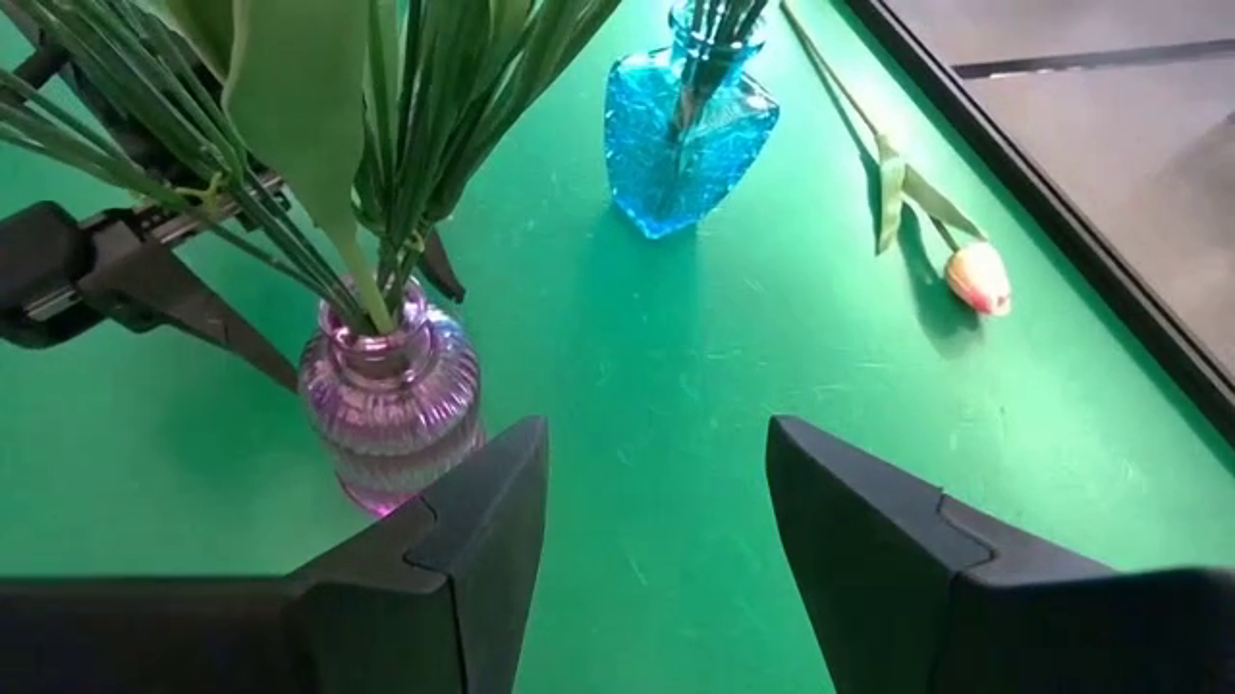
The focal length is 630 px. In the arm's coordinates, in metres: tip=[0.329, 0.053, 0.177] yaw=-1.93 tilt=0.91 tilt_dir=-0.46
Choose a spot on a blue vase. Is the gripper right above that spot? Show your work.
Blue vase: pixel (689, 124)
Spot straight below the gripper: (582, 611)
Error right in the picture ≈ 0.039 m
Error up in the picture ≈ 0.209 m
Picture right, in the arm's axes = (cos(yaw), sin(yaw)) = (cos(-1.93), sin(-1.93)) = (-0.352, -0.936)
Picture up, in the arm's axes = (-sin(yaw), cos(yaw)) = (0.936, -0.352)
Move = error right × picture right + error up × picture up = 0.039 × (-0.352, -0.936) + 0.209 × (0.936, -0.352) = (0.182, -0.110) m
Target = tip + move = (0.329, 0.053) + (0.182, -0.110) = (0.511, -0.057) m
Distance to move = √(0.182² + (-0.110)²) = 0.213 m
Lined up (within 0.02 m)? 0.213 ≥ 0.02, so no
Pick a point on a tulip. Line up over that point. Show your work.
Tulip: pixel (975, 274)
Spot straight below the gripper: (582, 611)
Error right in the picture ≈ 0.232 m
Error up in the picture ≈ 0.191 m
Picture right, in the arm's axes = (cos(yaw), sin(yaw)) = (cos(-1.93), sin(-1.93)) = (-0.352, -0.936)
Picture up, in the arm's axes = (-sin(yaw), cos(yaw)) = (0.936, -0.352)
Move = error right × picture right + error up × picture up = 0.232 × (-0.352, -0.936) + 0.191 × (0.936, -0.352) = (0.097, -0.284) m
Target = tip + move = (0.329, 0.053) + (0.097, -0.284) = (0.426, -0.231) m
Distance to move = √(0.097² + (-0.284)²) = 0.300 m
Lined up before the move (within 0.02 m)? 0.300 ≥ 0.02, so no
